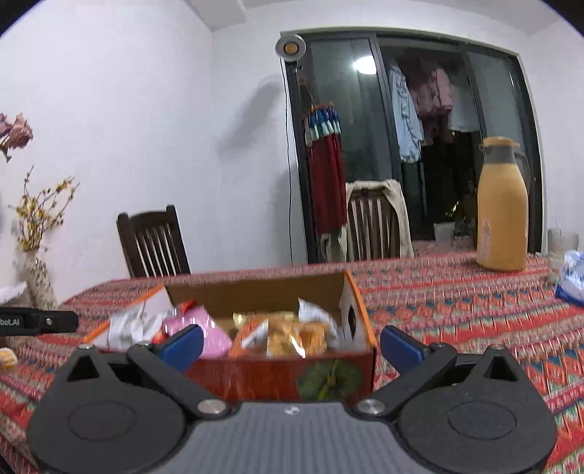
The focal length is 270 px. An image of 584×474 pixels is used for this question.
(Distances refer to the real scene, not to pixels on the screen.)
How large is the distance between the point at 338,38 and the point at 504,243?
2.153 m

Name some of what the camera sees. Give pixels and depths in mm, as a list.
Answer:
- yellow flask [502,208]: 460 mm
- white wrapper [128,325]: 276 mm
- pink packet [210,328]: 334 mm
- box [277,376]: 215 mm

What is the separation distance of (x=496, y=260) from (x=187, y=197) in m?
1.487

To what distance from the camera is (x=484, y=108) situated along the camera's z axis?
5.320ft

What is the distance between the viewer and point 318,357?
0.207 m

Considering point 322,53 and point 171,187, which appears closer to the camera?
point 171,187

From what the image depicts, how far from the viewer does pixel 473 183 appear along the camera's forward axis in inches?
122.78

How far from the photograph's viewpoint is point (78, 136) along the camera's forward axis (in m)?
0.634

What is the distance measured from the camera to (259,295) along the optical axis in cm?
43.6

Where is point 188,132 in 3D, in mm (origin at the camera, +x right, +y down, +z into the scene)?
(-639, -800, 1440)

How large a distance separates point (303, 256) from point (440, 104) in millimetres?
2077

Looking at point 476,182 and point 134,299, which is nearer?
point 134,299

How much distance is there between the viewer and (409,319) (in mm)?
376

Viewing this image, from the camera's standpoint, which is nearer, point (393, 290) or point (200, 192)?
point (393, 290)

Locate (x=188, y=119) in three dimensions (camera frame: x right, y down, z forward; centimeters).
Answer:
(-64.9, -89.5, 142.3)

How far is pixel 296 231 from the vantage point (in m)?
1.992

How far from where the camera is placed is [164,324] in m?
0.309

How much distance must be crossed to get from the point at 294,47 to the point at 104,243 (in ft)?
4.945
